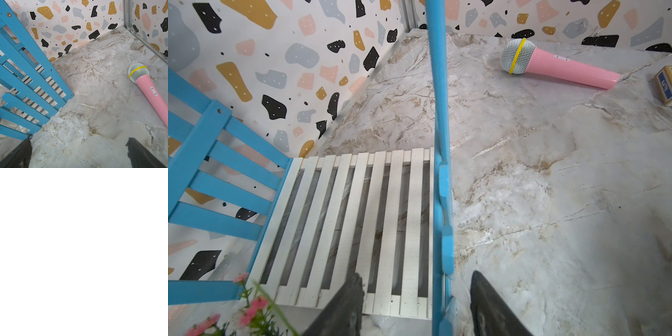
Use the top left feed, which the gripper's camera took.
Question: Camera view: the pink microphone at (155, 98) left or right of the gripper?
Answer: right

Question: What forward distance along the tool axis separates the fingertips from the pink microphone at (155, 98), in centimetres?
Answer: 15.0 cm

